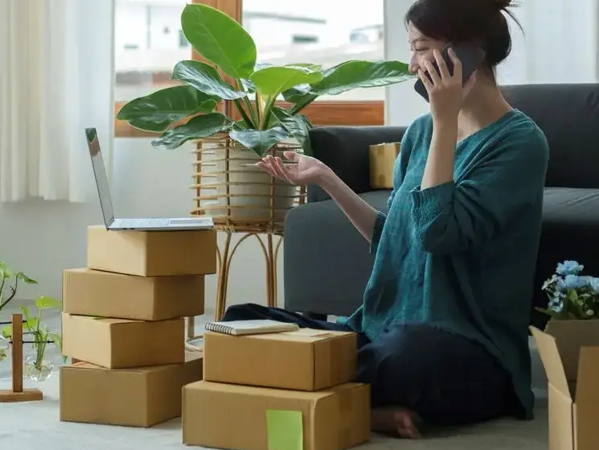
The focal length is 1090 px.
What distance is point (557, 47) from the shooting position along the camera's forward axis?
3411 millimetres

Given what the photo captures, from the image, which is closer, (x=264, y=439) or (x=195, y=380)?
(x=264, y=439)

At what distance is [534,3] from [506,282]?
1.64 m

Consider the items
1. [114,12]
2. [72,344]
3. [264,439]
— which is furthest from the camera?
[114,12]

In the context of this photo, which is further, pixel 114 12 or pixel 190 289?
pixel 114 12

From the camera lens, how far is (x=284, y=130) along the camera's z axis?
2.97 metres

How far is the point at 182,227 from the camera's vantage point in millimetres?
2134

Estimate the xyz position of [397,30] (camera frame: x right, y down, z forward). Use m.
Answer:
(0.33, -0.66, 3.68)

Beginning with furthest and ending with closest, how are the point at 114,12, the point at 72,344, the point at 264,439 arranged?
the point at 114,12, the point at 72,344, the point at 264,439

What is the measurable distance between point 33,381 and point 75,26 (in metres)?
1.84

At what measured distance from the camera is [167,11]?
4267mm

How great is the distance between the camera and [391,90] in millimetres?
3626

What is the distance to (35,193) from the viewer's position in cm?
421

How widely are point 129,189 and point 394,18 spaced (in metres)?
1.22

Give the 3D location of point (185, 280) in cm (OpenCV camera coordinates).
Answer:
(-23, 11, 220)

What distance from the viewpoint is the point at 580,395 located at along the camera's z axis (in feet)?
5.37

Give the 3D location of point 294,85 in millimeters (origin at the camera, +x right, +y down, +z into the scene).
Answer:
(-14, -400, 3122)

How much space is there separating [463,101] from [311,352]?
576 mm

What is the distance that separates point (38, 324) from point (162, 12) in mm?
2074

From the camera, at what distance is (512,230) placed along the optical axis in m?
2.06

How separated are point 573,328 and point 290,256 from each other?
101 cm

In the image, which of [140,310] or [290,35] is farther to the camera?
[290,35]

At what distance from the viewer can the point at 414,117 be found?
363cm
